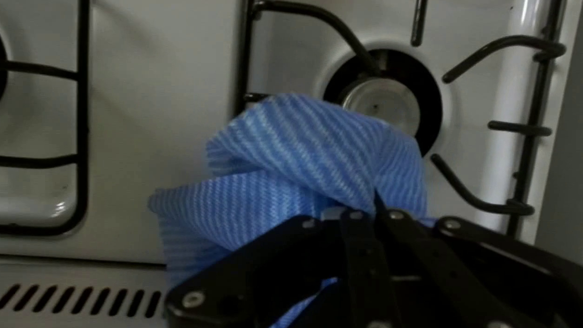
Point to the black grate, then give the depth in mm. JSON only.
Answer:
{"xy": [245, 47], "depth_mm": 238}

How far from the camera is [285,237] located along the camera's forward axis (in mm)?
112

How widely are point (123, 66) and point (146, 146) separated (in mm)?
56

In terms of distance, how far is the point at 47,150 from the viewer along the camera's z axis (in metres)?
0.247

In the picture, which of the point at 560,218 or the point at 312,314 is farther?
the point at 560,218

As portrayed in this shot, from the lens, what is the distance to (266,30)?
0.797 feet

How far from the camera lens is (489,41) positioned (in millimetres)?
269

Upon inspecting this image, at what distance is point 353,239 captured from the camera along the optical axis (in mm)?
104

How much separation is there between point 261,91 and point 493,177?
7.97 inches

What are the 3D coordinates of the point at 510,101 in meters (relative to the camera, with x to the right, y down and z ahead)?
(0.173, -0.049, 0.270)

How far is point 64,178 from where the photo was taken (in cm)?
24.6

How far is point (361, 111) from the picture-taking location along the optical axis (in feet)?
0.852

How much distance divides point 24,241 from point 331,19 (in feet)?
0.881

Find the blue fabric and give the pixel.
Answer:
[294, 152]

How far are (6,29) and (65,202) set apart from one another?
0.127m

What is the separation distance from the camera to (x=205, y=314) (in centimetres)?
8.2

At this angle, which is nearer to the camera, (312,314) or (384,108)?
(312,314)

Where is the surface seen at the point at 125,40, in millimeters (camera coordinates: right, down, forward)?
(-112, -83, 231)

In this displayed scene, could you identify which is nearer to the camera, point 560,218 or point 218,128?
point 218,128
